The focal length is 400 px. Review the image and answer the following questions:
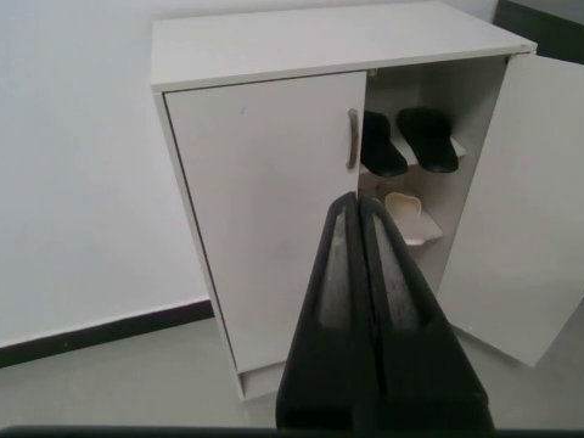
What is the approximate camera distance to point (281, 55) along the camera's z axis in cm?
49.4

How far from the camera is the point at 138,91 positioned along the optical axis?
2.361ft

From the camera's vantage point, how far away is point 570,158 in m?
0.570

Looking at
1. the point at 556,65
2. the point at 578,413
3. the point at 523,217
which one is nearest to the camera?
the point at 556,65

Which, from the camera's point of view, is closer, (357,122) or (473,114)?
(357,122)

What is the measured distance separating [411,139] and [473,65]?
164 millimetres

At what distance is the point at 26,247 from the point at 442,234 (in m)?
0.872

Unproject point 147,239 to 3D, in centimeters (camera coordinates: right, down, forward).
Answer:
(-32.1, 4.5, 92.7)

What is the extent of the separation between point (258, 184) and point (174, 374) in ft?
2.266

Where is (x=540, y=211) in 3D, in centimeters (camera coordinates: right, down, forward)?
(41.9, -1.4, 64.1)

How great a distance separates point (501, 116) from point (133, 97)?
618 millimetres

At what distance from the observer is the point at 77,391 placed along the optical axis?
1007 millimetres

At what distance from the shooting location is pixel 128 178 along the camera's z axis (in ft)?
2.685

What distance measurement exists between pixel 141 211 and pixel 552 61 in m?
0.786

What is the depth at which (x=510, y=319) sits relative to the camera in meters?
0.802

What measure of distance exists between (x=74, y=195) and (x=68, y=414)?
1.752 feet

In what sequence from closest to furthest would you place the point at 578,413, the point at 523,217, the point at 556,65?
the point at 556,65 → the point at 523,217 → the point at 578,413

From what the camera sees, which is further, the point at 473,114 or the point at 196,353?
the point at 196,353

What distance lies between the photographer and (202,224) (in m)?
0.564

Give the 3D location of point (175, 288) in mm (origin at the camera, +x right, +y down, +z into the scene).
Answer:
(-295, 179, 1049)

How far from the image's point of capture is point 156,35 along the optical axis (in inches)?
22.81

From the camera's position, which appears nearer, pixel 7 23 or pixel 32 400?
pixel 7 23

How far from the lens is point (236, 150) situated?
0.507 meters
